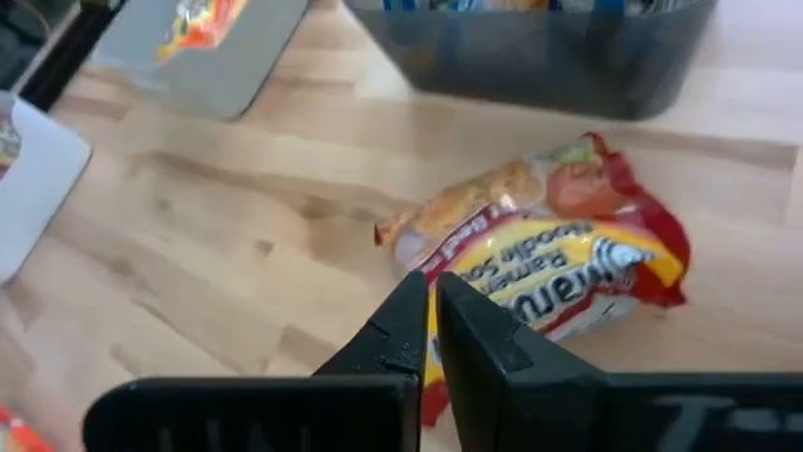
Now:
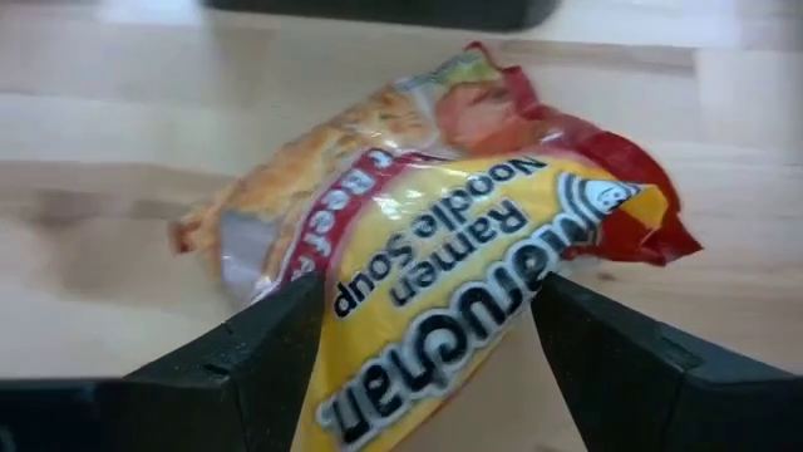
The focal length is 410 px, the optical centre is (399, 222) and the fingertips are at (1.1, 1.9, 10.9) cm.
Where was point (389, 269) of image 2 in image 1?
[482, 275]
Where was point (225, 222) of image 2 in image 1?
[403, 233]
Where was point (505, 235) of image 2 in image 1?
[551, 268]
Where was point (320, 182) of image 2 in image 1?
[459, 220]
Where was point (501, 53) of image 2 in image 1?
[615, 139]
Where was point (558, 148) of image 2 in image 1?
[627, 219]
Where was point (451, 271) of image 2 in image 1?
[515, 283]
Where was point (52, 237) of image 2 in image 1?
[310, 225]
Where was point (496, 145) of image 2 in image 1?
[582, 211]
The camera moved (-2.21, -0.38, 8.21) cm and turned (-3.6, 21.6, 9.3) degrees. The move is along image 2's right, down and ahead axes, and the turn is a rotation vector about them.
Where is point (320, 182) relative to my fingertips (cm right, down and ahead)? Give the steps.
Match in image 1: (459, 220)
Lens distortion: small, but the shift is too small to rely on once the turn is undone
Estimated depth ≈ 12.2 cm
Right of the camera = (x − centre x) × depth ÷ focal length = (320 − 399) × 12.2 ÷ 410 = -2.4 cm
Down from the camera = (y − centre y) × depth ÷ focal length = (182 − 222) × 12.2 ÷ 410 = -1.2 cm
Offset = (right, down, depth) − fingertips = (-2.4, -1.2, 12.2) − (1.1, 1.9, 10.9) = (-3.5, -3.1, 1.3) cm
Between the fingers? no
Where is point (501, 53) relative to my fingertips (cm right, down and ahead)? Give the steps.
Match in image 1: (615, 139)
Lens distortion: small
Corrected for the turn = (615, 139) rotated by (3.6, -21.6, -9.3) degrees = (430, 103)
Disparity in x = 430 − 501 = -71 px
Pixels from centre = 430 − 399 = 31 px
Depth = (focal length × move right − pixels from centre × move ahead) ÷ disparity = (410 × (-2.21) − 31 × 8.21) ÷ (-71) = (-906.1 − 254.51) ÷ (-71) = -1160.61 ÷ (-71) = 16.3 cm
Right of the camera = (x − centre x) × depth ÷ focal length = (501 − 399) × 16.3 ÷ 410 = 4.1 cm
Down from the camera = (y − centre y) × depth ÷ focal length = (53 − 222) × 16.3 ÷ 410 = -6.7 cm
Offset = (right, down, depth) − fingertips = (4.1, -6.7, 16.3) − (1.1, 1.9, 10.9) = (3.0, -8.6, 5.4) cm
Between the fingers? no
